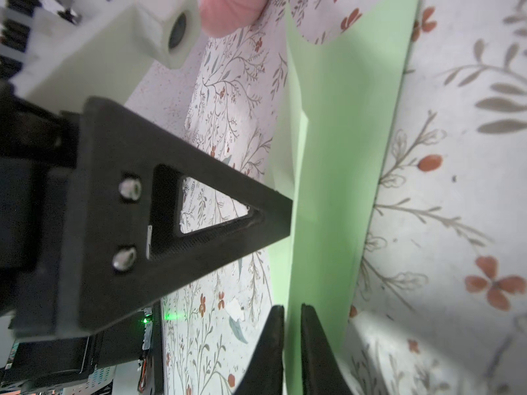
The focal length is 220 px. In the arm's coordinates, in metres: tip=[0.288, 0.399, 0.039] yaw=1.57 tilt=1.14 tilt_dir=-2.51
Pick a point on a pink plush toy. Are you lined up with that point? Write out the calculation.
Pink plush toy: pixel (225, 15)
Going straight down, the gripper lands at: (291, 318)
Error right in the picture ~ -0.068 m
Error up in the picture ~ 0.236 m
Picture right, in the arm's axes = (cos(yaw), sin(yaw)) = (cos(1.57), sin(1.57)) = (0.001, 1.000)
Picture up, in the arm's axes = (-sin(yaw), cos(yaw)) = (-1.000, 0.001)
Move = error right * picture right + error up * picture up = -0.068 * (0.001, 1.000) + 0.236 * (-1.000, 0.001) = (-0.236, -0.068) m
New position = tip + move = (0.288, 0.399) + (-0.236, -0.068) = (0.052, 0.331) m
Distance to move = sqrt((-0.236)**2 + (-0.068)**2) = 0.246 m
Lined up (within 0.02 m)? 0.246 >= 0.02, so no
